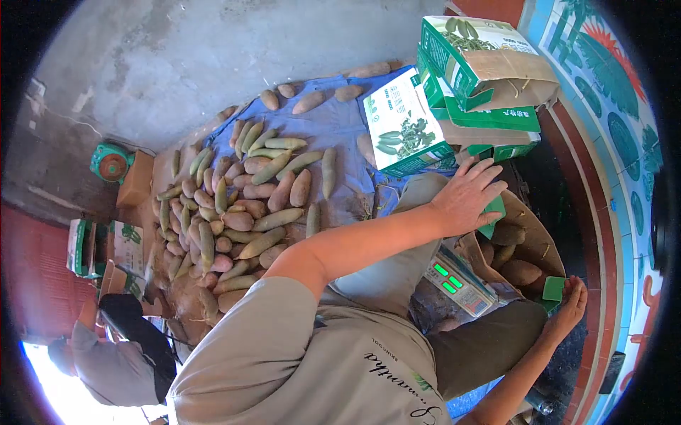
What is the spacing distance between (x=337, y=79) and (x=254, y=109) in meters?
0.472

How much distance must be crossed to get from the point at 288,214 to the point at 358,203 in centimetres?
26.7

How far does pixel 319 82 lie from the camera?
952 millimetres

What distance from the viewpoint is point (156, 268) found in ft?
2.907

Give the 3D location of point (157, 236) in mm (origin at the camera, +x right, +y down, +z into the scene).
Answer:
(-957, 87, 887)

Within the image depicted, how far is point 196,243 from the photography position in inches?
28.75

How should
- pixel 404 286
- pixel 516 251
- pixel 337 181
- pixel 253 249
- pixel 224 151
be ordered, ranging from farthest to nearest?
pixel 224 151 → pixel 337 181 → pixel 253 249 → pixel 516 251 → pixel 404 286

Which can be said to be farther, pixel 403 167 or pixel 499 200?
pixel 403 167

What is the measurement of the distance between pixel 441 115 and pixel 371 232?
0.481 meters

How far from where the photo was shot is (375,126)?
746 millimetres

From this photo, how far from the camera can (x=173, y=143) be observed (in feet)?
3.472

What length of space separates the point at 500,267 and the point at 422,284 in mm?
299

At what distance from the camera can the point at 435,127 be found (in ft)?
1.851

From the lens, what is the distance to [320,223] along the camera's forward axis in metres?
0.822

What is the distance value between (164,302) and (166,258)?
235mm

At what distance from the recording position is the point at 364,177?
0.836 metres

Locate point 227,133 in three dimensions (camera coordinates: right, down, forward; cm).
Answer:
(-58.4, -47.4, 102.0)

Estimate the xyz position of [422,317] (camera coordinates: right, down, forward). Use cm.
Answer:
(31.3, 34.7, 68.3)

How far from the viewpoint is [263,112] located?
1008 millimetres

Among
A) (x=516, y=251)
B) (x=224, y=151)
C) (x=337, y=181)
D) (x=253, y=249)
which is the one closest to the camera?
(x=516, y=251)

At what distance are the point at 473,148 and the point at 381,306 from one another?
22.55 inches

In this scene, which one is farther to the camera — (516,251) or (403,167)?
(403,167)

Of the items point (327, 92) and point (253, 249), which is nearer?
point (253, 249)
